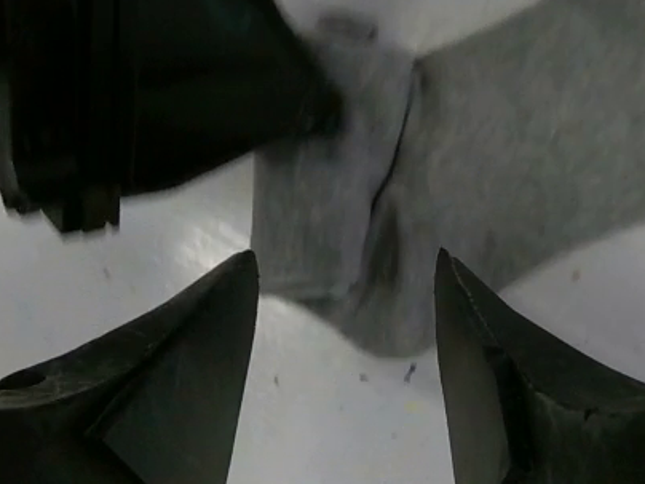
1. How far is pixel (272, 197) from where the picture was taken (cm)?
20.5 centimetres
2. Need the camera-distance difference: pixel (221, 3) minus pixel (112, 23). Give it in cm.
3.1 centimetres
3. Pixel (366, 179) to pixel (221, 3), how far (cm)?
8.1 centimetres
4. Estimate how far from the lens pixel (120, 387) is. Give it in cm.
7.7 centimetres
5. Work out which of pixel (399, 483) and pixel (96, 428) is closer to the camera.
Pixel (96, 428)
